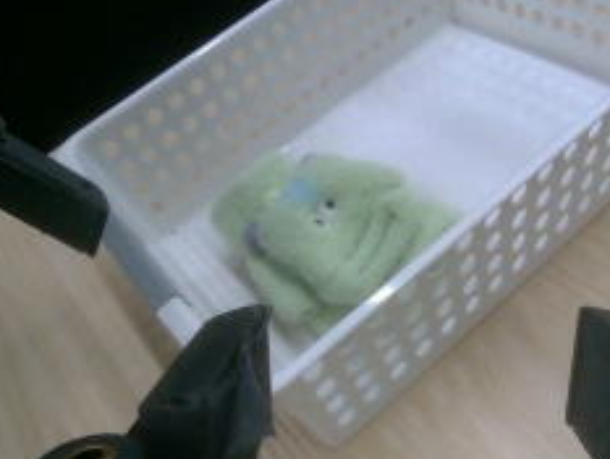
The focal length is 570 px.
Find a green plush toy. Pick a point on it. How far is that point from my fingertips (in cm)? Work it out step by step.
Where the fingertips would meet: pixel (413, 340), depth ≈ 11.2 cm
Green plush toy: pixel (325, 221), depth ≈ 27.1 cm
Ahead = object depth - fingertip depth = 27.1 - 11.2 = 15.9 cm
Right of the fingertips ≈ -2.9 cm
Down from the fingertips ≈ -4.7 cm
Straight-line distance = sqrt(ahead^2 + right^2 + down^2) = sqrt(15.9^2 + (-2.9)^2 + (-4.7)^2) = 16.8 cm
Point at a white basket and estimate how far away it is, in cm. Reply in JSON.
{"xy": [524, 93], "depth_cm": 34.6}
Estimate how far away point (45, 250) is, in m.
0.39
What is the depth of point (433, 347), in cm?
25.0
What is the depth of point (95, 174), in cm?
30.0
